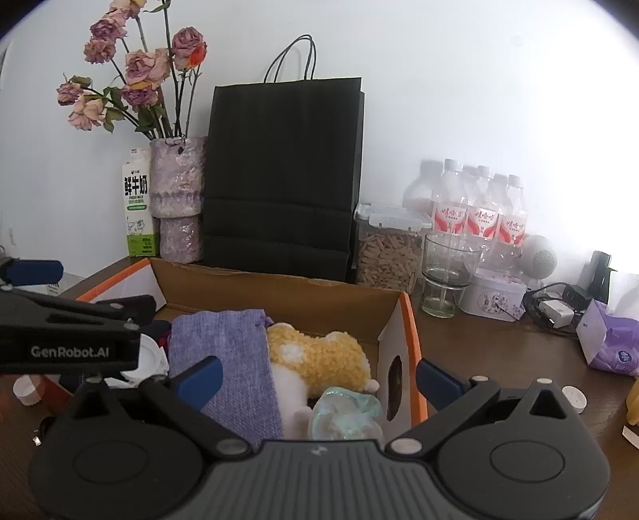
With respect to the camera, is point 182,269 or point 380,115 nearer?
point 182,269

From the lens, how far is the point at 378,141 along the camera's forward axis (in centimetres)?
47.7

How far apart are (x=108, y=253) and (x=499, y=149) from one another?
39.61 inches

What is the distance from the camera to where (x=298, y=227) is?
45.3cm

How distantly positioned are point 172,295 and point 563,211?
28.18 inches

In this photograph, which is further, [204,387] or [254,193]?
[254,193]

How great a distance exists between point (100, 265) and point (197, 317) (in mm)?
758

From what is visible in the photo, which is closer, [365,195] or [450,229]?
[450,229]

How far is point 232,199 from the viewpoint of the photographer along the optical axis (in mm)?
459

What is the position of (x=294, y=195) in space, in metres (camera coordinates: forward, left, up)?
(0.436, 0.040, 0.141)

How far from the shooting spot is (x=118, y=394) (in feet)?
0.238

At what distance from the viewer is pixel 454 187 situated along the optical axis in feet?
1.466

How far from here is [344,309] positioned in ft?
1.084

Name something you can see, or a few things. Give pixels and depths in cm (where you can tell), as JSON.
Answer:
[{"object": "yellow plush toy", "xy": [319, 359], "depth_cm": 23.2}, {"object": "purple cloth pouch", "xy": [228, 352], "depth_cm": 22.5}, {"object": "tissue pack", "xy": [610, 339]}]

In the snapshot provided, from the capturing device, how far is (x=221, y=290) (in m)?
0.349

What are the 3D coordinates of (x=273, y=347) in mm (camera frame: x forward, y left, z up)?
(231, 38, -47)

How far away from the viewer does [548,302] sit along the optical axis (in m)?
0.423

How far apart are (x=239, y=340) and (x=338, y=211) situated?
26.3 cm
